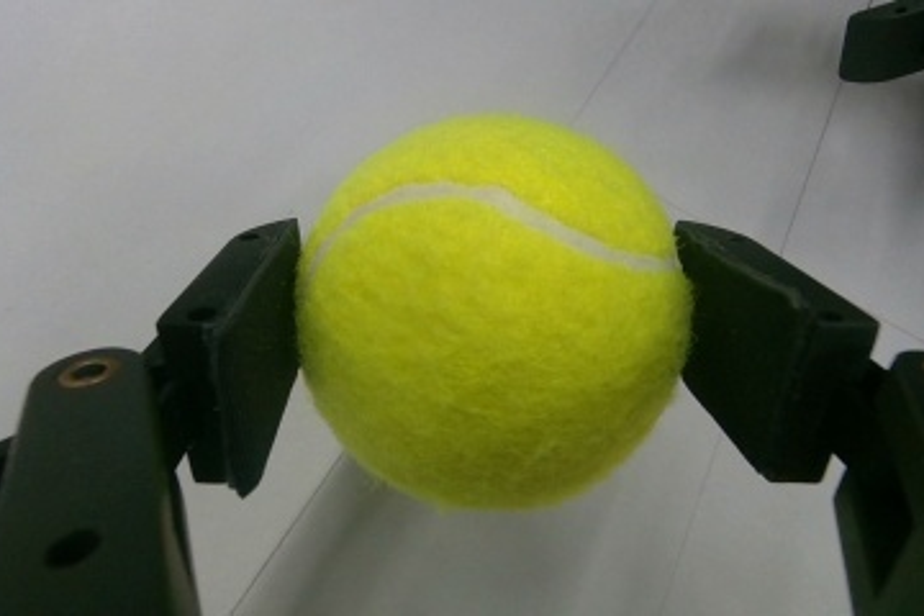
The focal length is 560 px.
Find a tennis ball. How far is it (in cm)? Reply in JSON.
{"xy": [496, 288], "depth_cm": 7.9}
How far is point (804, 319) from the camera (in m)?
0.074
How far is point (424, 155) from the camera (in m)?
0.087
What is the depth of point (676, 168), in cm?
21.9
